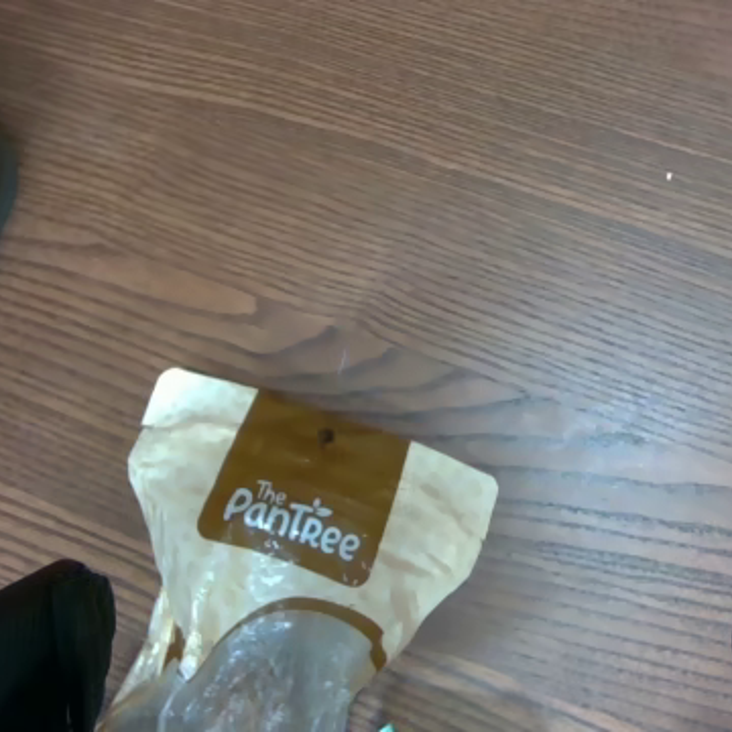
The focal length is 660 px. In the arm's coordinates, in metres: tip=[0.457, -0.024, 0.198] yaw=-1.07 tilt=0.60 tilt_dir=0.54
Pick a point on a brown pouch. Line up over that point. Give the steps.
Brown pouch: at (303, 529)
Spot straight below the gripper: (425, 513)
Gap right in the image ≈ -0.046 m
Gap up in the image ≈ -0.005 m
Image right, in the arm's axes = (cos(yaw), sin(yaw)) = (cos(-1.07), sin(-1.07)) = (0.480, -0.877)
Image up, in the arm's axes = (-sin(yaw), cos(yaw)) = (0.877, 0.480)
Move = gap right * image right + gap up * image up = -0.046 * (0.480, -0.877) + (-0.005) * (0.877, 0.480) = (-0.026, 0.038) m
Goal = tip + move = (0.457, -0.024) + (-0.026, 0.038) = (0.431, 0.014) m
Length of the move = sqrt((-0.026)^2 + 0.038^2) = 0.046 m
Lined up to begin with (within 0.02 m)? 0.046 >= 0.02, so no
